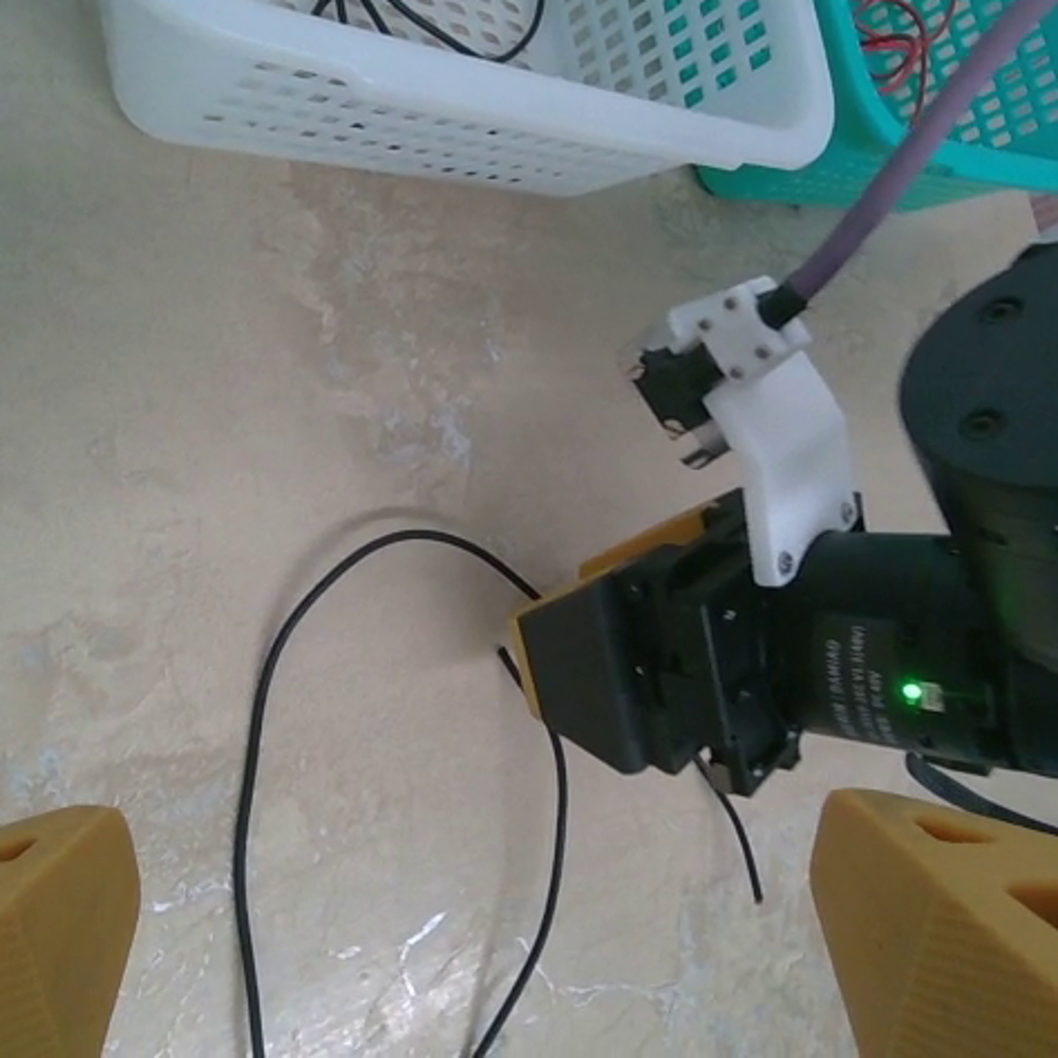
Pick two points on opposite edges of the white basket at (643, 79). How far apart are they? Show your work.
True size ≈ 24.4 cm
Edges: (115, 89), (830, 89)
Apparent size = 830 - 115 = 715 px
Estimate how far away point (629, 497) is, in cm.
36.8
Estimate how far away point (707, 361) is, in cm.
22.2
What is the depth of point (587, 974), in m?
0.311
